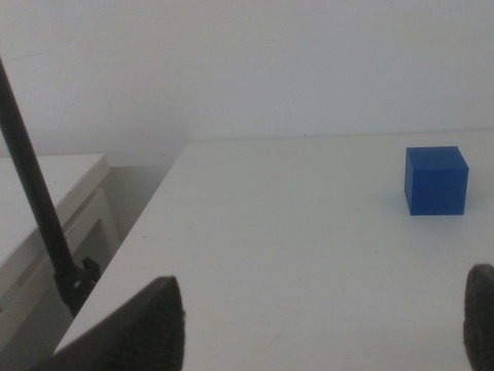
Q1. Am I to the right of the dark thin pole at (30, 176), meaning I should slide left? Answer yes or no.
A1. yes

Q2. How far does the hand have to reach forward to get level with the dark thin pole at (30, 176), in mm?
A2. 294 mm

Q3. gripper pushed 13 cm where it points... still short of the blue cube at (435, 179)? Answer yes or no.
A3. yes

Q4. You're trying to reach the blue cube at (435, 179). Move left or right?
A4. right

